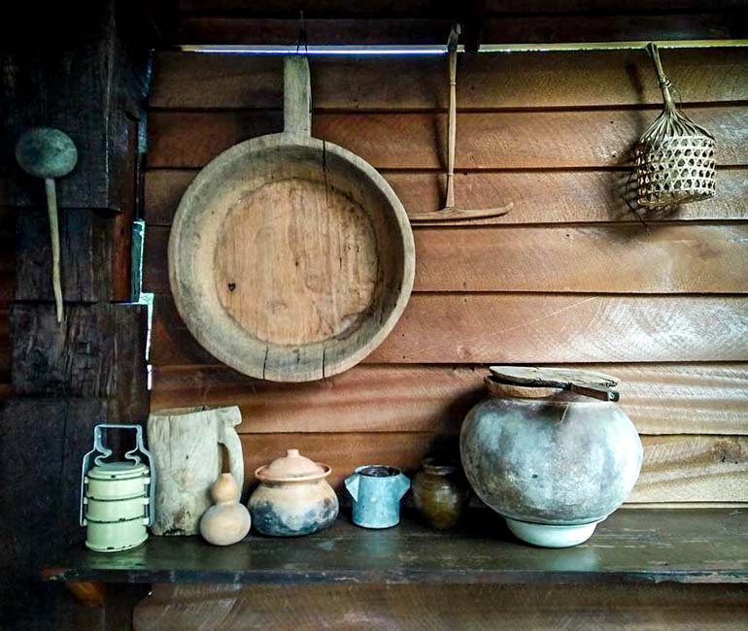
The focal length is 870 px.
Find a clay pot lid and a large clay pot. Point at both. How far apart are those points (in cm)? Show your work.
Clay pot lid: at (557, 380), depth ~ 167.6 cm
Large clay pot: at (551, 452), depth ~ 163.4 cm
Offset across the image ~ 13.6 cm
Depth offset = 167.6 - 163.4 = 4.2 cm
Distance = sqrt(offset across the image**2 + depth offset**2) = sqrt(13.6**2 + 4.2**2) = 14.2 cm
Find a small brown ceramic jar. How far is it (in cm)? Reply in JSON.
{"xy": [440, 492], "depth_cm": 179.5}
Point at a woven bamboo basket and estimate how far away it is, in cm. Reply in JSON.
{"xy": [673, 154], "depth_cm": 177.0}
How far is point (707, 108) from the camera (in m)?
1.940
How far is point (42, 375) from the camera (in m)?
1.752
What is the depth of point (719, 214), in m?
1.926
